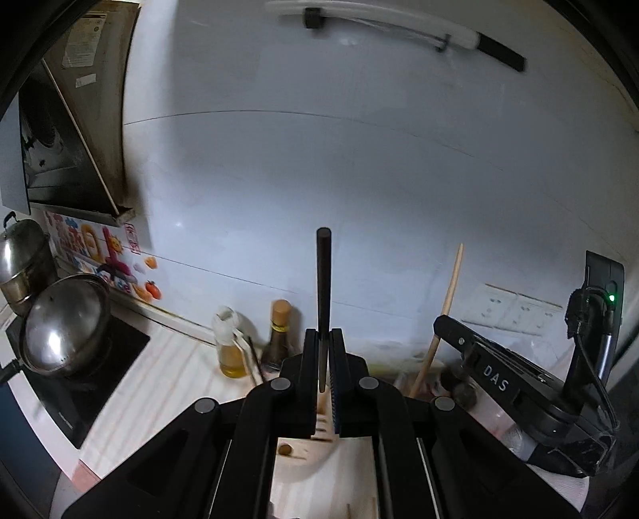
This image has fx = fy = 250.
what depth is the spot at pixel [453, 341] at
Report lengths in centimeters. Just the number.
17.2
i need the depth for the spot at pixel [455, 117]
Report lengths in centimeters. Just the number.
23.7
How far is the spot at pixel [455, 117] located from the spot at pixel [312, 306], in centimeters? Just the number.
39.2
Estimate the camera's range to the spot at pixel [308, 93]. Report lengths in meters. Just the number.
0.256
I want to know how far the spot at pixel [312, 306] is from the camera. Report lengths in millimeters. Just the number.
454
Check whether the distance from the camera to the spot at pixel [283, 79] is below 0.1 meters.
no
